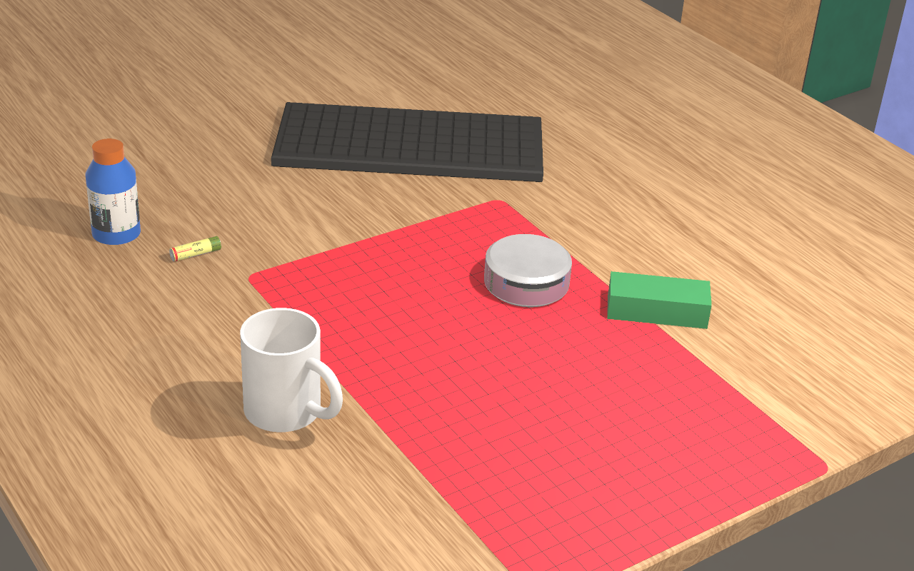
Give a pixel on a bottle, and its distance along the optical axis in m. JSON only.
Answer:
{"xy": [112, 194], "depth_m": 1.425}

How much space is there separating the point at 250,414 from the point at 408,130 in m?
0.513

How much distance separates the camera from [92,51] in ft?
5.939

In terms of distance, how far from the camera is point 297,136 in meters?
1.624

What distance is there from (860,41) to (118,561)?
3107 mm

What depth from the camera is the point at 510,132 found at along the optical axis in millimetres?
1657

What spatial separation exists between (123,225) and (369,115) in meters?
0.353

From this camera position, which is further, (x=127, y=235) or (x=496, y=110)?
(x=496, y=110)

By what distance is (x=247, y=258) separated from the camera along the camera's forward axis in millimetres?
1451

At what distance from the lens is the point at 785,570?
2420mm

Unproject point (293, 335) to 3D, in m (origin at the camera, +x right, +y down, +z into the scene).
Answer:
(-0.143, 0.043, 1.256)

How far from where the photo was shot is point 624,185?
63.20 inches

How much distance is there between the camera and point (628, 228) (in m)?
1.534

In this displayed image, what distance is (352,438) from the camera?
1235 mm

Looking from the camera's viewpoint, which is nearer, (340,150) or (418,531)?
(418,531)

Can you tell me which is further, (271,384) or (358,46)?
(358,46)

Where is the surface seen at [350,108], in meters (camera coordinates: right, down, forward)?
(-0.124, -0.206, 1.684)

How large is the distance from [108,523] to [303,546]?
0.155 meters

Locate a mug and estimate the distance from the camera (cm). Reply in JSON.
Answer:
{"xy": [286, 377], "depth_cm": 120.4}
